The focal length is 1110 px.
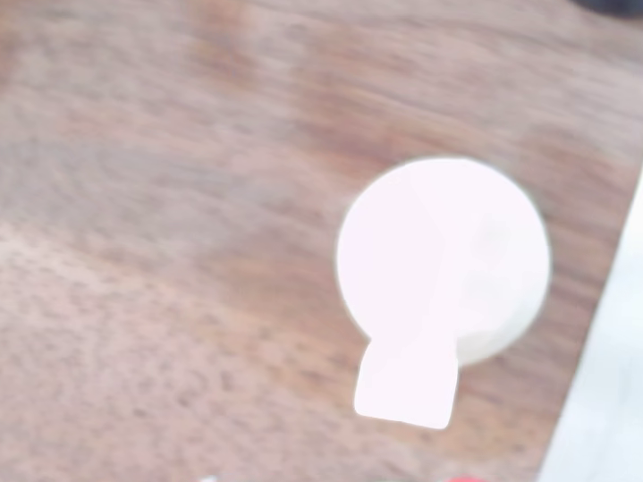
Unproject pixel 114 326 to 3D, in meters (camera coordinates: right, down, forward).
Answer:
(-0.023, 0.010, 0.123)

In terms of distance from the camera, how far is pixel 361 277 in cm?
11.3

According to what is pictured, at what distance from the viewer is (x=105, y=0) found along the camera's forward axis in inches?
4.69

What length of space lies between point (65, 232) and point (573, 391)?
5.9 centimetres

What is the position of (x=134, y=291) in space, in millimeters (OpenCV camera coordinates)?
(-21, 6, 122)

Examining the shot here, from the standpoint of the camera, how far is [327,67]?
0.116m

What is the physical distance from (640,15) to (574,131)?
0.015m

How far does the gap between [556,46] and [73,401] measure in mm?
67

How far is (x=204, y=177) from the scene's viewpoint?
0.392ft

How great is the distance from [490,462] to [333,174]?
35 millimetres

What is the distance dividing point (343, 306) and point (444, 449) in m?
0.019

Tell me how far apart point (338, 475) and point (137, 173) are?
40mm

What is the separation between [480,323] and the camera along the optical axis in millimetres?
108

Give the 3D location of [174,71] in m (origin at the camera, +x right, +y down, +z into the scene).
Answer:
(-0.016, -0.019, 0.119)

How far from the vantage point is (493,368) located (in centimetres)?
11.7

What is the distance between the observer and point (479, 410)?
4.62 inches

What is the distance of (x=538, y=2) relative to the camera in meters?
0.112

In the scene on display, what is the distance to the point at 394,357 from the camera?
3.29 inches
